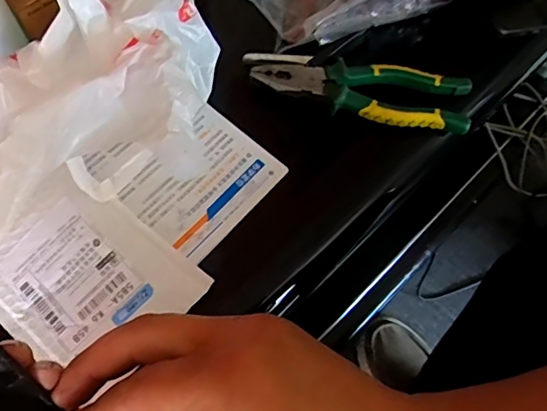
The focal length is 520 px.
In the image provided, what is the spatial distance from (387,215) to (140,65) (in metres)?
0.603

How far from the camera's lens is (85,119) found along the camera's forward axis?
0.319 metres

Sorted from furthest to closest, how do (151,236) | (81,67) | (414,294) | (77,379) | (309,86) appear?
(414,294) → (309,86) → (151,236) → (81,67) → (77,379)

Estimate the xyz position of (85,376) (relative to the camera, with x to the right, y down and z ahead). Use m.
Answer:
(-0.077, 0.070, 0.214)

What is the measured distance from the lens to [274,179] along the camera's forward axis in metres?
0.439

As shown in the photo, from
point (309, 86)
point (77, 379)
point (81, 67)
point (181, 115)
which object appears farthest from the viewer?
point (309, 86)

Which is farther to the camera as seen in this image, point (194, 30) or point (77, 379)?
point (194, 30)

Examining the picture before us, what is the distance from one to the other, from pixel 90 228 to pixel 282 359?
0.265 m

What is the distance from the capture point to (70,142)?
0.322m

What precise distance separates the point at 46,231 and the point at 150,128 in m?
0.148

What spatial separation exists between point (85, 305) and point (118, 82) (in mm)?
167

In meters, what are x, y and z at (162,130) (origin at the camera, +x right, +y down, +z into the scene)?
(-0.067, -0.046, 0.316)

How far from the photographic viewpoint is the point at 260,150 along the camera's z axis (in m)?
0.448

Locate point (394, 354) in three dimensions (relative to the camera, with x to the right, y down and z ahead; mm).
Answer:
(165, 204, 718)

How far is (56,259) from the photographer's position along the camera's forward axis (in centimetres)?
39.5

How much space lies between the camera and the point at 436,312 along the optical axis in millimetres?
793

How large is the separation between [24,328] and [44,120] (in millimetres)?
169

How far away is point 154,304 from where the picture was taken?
1.260ft

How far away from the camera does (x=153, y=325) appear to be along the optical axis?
206mm

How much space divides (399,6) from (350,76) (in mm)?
89

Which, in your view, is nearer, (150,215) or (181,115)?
(181,115)

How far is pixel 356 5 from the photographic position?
0.452 metres

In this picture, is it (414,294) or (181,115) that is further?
(414,294)
